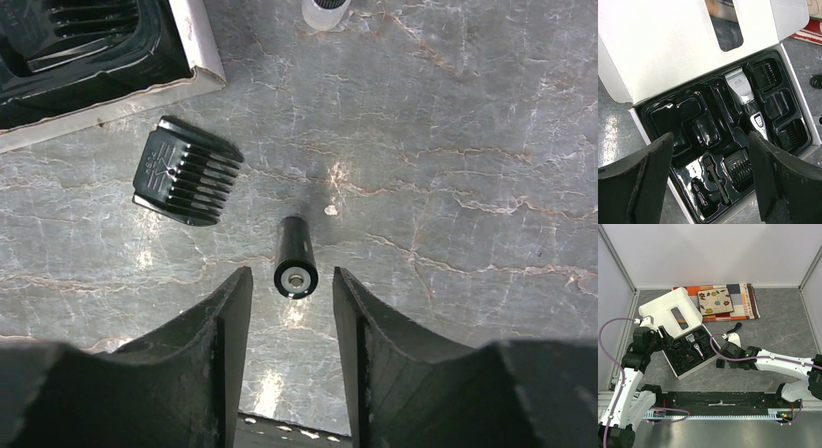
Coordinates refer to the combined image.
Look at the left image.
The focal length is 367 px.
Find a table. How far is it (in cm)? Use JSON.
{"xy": [466, 140], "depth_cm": 20.0}
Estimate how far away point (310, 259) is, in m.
0.153
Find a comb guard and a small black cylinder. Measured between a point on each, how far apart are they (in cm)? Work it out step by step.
Comb guard: at (185, 171), depth ≈ 18.7 cm
Small black cylinder: at (294, 258), depth ≈ 14.8 cm
Gap in the image plane ≈ 7.0 cm
Depth gap = 18.7 - 14.8 = 3.9 cm
Distance = sqrt(gap in the image plane^2 + depth gap^2) = sqrt(7.0^2 + 3.9^2) = 8.0 cm
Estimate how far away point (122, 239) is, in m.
0.209
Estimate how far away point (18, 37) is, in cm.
13.8
